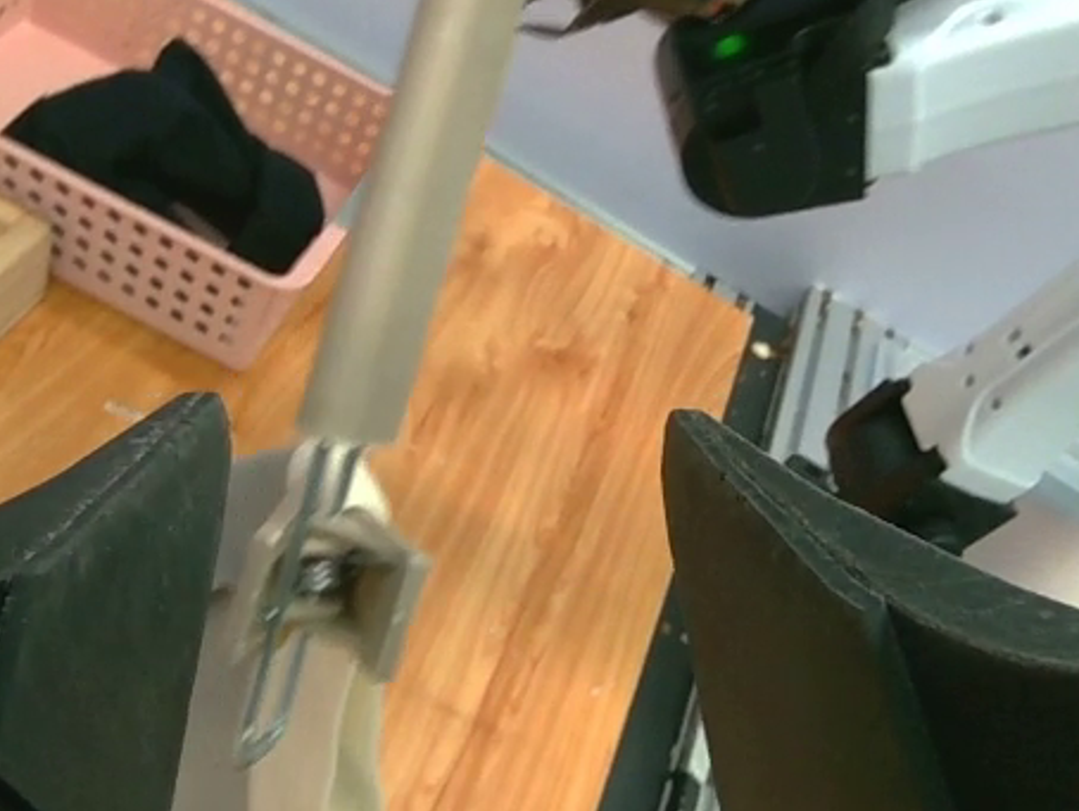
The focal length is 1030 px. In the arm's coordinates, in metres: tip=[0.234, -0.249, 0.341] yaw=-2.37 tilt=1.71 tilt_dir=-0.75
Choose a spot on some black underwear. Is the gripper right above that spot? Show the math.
Black underwear: pixel (177, 153)
Where the gripper would land: below the image
Error right in the image ≈ -0.081 m
Error up in the image ≈ 0.369 m
Image right, in the arm's axes = (cos(yaw), sin(yaw)) = (cos(-2.37), sin(-2.37)) = (-0.717, -0.697)
Image up, in the arm's axes = (-sin(yaw), cos(yaw)) = (0.697, -0.717)
Move = error right × image right + error up × image up = -0.081 × (-0.717, -0.697) + 0.369 × (0.697, -0.717) = (0.315, -0.208) m
Goal = tip + move = (0.234, -0.249) + (0.315, -0.208) = (0.549, -0.457) m
Length of the move = √(0.315² + (-0.208)²) = 0.377 m
Lined up (within 0.02 m)? 0.377 ≥ 0.02, so no
